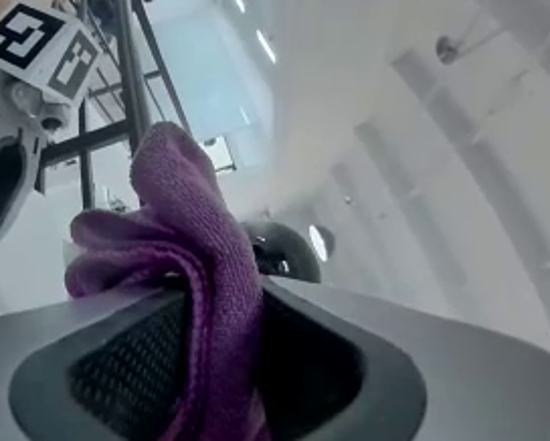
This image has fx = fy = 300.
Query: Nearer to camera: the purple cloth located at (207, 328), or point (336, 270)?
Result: The purple cloth located at (207, 328).
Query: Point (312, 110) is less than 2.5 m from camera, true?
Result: No.
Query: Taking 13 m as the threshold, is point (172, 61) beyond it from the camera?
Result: No.
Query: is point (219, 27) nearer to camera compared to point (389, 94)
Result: No.
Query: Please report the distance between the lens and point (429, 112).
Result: About 3.34 m.
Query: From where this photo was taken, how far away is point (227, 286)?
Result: About 0.10 m.
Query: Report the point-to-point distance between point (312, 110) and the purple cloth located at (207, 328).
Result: About 4.61 m.
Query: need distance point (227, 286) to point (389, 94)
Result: About 4.50 m.
